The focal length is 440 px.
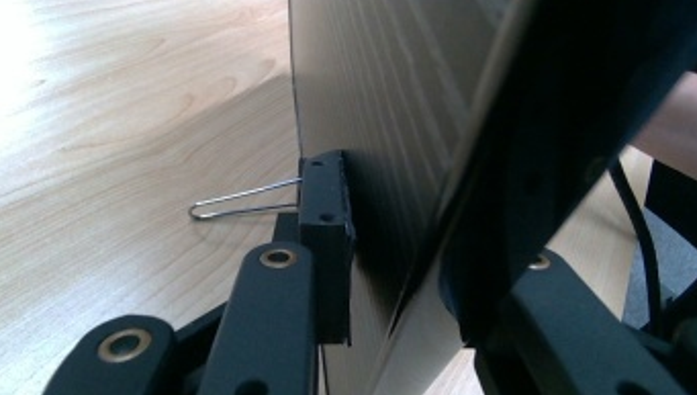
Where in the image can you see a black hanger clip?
(328, 215)

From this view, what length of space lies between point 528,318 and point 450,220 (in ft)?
0.070

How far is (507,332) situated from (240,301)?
0.041 m

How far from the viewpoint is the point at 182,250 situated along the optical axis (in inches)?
9.77

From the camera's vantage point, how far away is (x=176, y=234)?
0.253 meters

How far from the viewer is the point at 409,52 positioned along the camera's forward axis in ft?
0.209

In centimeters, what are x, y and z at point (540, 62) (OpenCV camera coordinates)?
(1.7, -1.2, 4.0)

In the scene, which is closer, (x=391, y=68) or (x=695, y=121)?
(x=391, y=68)

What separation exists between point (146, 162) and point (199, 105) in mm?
67

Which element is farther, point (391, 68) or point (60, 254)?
point (60, 254)

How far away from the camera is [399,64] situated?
0.222ft

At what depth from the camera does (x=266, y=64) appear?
0.376 m

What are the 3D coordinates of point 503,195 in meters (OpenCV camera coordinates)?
(0.018, 0.000, 0.051)

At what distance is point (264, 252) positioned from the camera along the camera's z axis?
7.8 centimetres

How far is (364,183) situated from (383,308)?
26mm

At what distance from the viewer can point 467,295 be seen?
67 millimetres

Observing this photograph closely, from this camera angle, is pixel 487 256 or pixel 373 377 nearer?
pixel 487 256

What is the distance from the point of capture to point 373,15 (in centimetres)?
8.2
